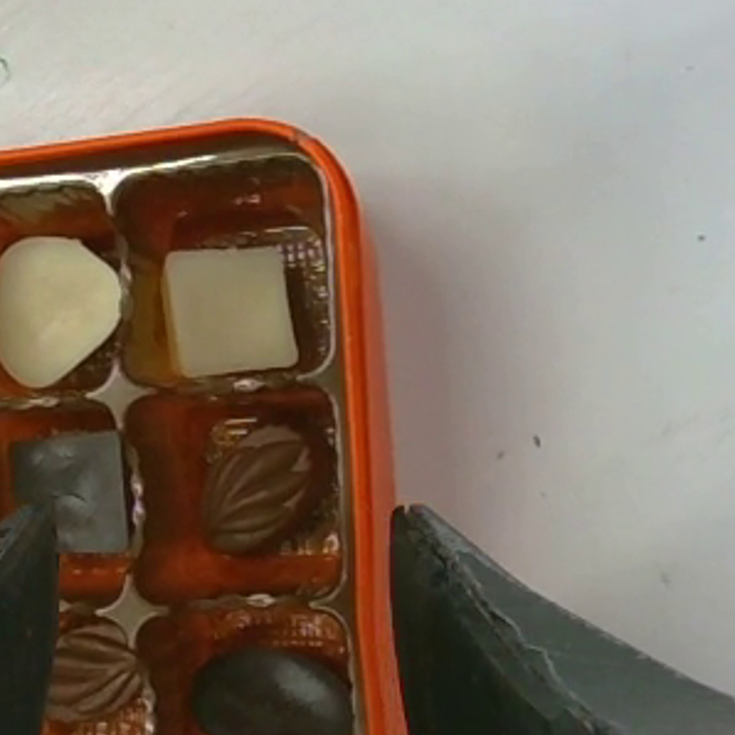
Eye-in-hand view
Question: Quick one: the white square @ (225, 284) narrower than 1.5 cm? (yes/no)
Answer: No.

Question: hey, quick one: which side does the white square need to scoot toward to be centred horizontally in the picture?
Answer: right

